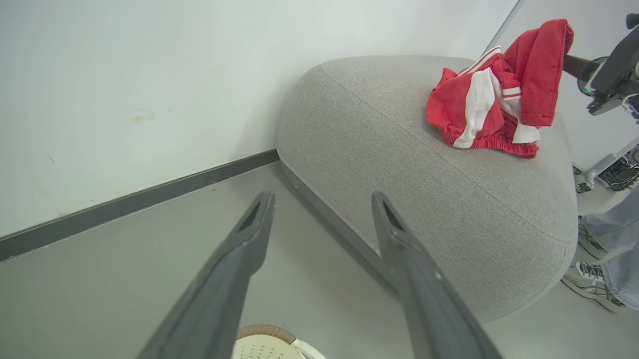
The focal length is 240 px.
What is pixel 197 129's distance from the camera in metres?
0.460

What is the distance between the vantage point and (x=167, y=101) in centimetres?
38.4

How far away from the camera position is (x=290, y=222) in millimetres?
589

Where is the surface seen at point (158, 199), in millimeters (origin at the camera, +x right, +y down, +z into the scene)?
(-338, 15, 498)

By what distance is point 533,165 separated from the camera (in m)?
0.383

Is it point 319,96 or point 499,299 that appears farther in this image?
point 319,96

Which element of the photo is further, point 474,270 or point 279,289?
point 279,289

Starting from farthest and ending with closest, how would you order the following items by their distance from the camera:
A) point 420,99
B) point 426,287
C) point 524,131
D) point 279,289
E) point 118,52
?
point 279,289
point 420,99
point 524,131
point 118,52
point 426,287

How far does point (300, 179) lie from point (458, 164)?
1.006ft

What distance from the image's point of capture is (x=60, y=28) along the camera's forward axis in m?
0.242

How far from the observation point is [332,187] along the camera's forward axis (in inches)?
18.85

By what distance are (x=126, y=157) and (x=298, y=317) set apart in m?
0.415

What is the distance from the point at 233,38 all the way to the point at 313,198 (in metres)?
0.330

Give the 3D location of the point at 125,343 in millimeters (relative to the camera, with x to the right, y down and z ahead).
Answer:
(-293, 227, 349)

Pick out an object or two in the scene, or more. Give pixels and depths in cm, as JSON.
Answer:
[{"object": "grey seat", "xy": [400, 164], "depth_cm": 38.1}]

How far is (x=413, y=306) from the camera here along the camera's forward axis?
7.9cm

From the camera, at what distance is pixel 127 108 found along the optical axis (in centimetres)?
34.8

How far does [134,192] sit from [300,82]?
15.08 inches
